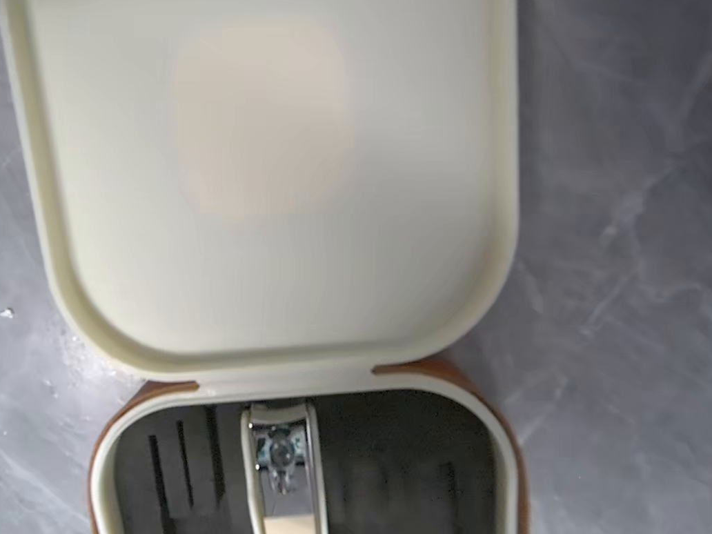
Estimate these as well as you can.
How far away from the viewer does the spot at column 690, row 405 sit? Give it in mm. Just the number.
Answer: 143
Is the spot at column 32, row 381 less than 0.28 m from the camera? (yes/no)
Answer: yes
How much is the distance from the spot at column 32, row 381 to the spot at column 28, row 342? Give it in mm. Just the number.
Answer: 11
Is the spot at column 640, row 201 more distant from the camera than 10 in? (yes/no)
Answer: no
